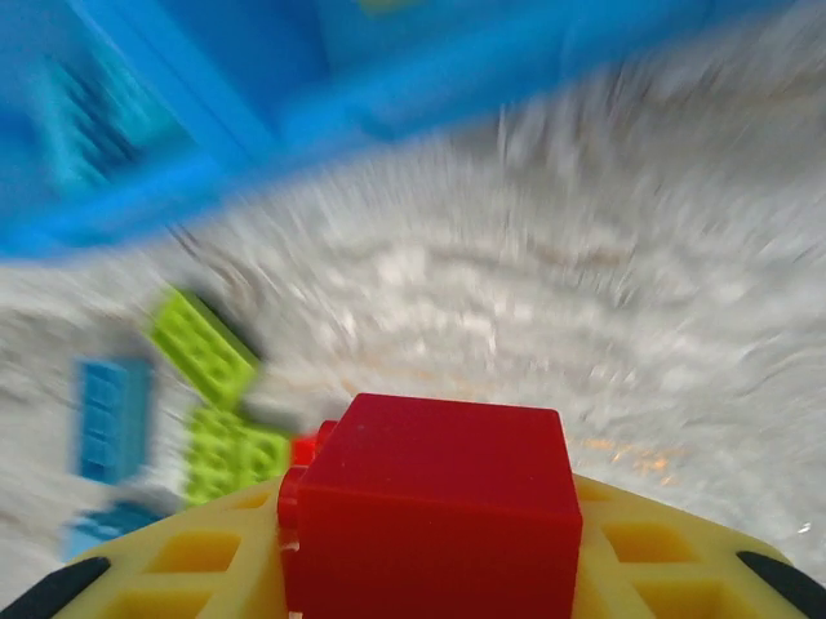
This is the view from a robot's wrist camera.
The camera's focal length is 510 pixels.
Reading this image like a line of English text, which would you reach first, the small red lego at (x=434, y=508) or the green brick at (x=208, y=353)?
the green brick
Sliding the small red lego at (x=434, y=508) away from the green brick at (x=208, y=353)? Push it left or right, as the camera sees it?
right
